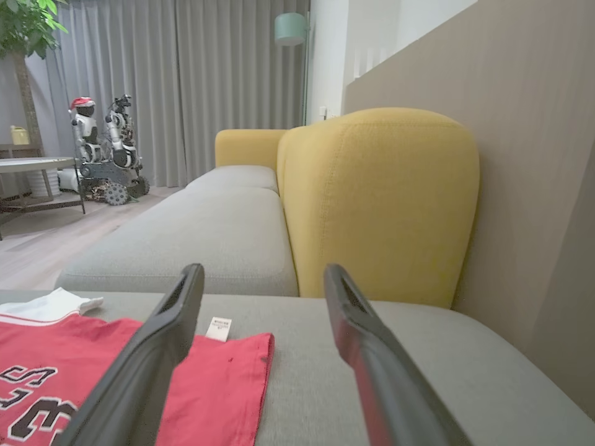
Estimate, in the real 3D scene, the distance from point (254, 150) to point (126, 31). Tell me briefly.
Around 2.10 meters.
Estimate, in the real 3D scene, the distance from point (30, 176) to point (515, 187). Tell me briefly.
Around 3.78 meters.
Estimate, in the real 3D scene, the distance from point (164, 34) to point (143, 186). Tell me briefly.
Around 1.69 meters.
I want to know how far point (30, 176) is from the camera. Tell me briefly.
2.77 meters from the camera.
